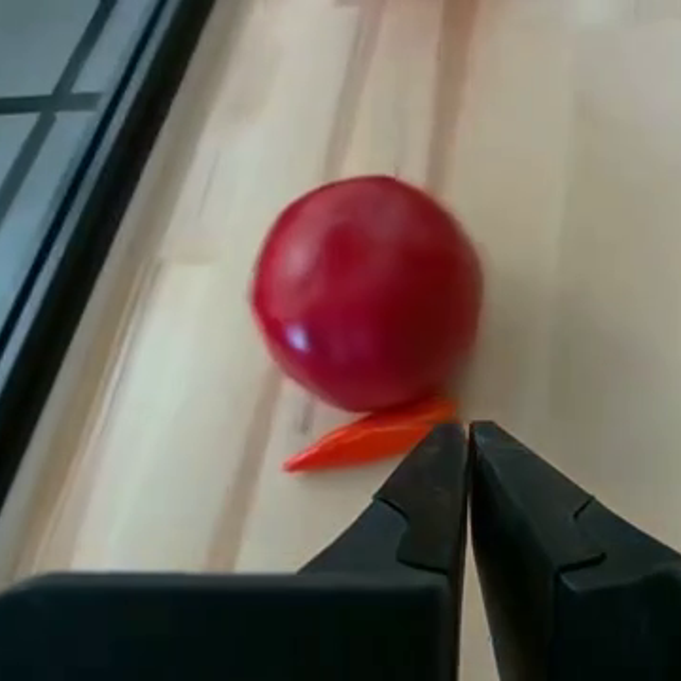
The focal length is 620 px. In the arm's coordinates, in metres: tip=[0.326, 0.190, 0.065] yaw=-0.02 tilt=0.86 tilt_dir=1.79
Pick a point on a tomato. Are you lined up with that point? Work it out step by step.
Tomato: at (367, 290)
Spot straight below the gripper: (522, 530)
Error right in the image ≈ -0.028 m
Error up in the image ≈ 0.050 m
Image right, in the arm's axes = (cos(yaw), sin(yaw)) = (cos(-0.02), sin(-0.02)) = (1.000, -0.020)
Image up, in the arm's axes = (-sin(yaw), cos(yaw)) = (0.020, 1.000)
Move = error right · image right + error up · image up = -0.028 · (1.000, -0.020) + 0.050 · (0.020, 1.000) = (-0.027, 0.051) m
New position = tip + move = (0.326, 0.190) + (-0.027, 0.051) = (0.299, 0.241) m
Distance to move = √((-0.027)² + 0.051²) = 0.058 m
Lined up (within 0.02 m)? 0.058 ≥ 0.02, so no
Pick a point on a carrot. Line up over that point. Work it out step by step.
Carrot: at (367, 434)
Spot straight below the gripper: (522, 530)
Error right in the image ≈ -0.043 m
Error up in the image ≈ 0.028 m
Image right, in the arm's axes = (cos(yaw), sin(yaw)) = (cos(-0.02), sin(-0.02)) = (1.000, -0.020)
Image up, in the arm's axes = (-sin(yaw), cos(yaw)) = (0.020, 1.000)
Move = error right · image right + error up · image up = -0.043 · (1.000, -0.020) + 0.028 · (0.020, 1.000) = (-0.042, 0.029) m
New position = tip + move = (0.326, 0.190) + (-0.042, 0.029) = (0.284, 0.219) m
Distance to move = √((-0.042)² + 0.029²) = 0.051 m
Lined up before moving (within 0.02 m)? 0.051 ≥ 0.02, so no
